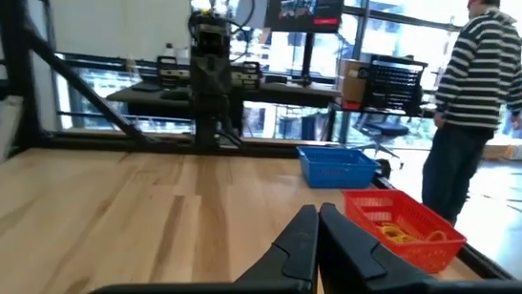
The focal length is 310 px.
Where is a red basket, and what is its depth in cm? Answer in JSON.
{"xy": [375, 207], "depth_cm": 49.8}
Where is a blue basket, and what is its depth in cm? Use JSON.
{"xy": [339, 168], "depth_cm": 61.1}
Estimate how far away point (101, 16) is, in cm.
271.8
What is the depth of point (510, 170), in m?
4.01
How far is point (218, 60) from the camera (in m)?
0.54
